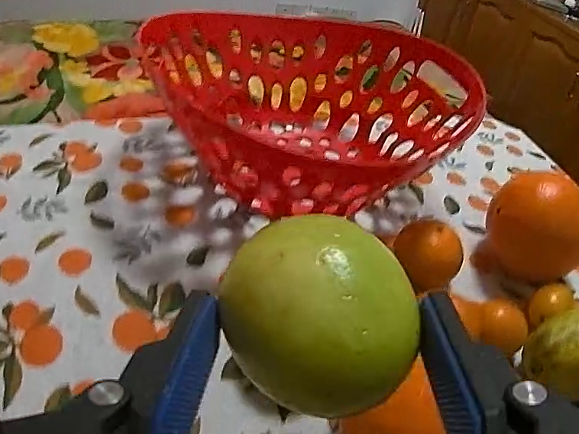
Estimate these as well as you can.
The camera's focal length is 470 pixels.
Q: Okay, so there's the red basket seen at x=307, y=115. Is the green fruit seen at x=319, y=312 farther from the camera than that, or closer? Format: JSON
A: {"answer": "closer"}
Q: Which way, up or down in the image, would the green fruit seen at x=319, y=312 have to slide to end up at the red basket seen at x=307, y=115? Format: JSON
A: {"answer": "up"}
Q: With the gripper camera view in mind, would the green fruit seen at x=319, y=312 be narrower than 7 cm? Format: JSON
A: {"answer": true}
